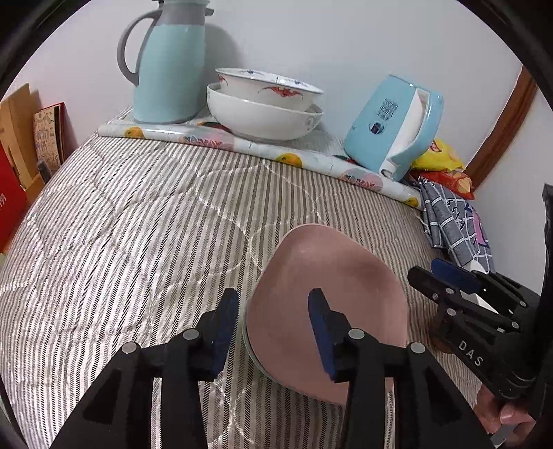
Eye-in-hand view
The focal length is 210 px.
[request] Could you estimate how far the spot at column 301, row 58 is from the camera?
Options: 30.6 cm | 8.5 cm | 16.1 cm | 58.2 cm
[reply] 30.6 cm
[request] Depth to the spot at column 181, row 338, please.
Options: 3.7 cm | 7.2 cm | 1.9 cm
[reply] 7.2 cm
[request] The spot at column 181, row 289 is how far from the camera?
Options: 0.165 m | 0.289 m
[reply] 0.165 m
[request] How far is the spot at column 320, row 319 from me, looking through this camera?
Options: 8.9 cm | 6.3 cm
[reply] 8.9 cm
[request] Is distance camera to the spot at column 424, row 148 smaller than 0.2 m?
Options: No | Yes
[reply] No
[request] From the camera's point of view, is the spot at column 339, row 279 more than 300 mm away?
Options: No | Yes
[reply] No
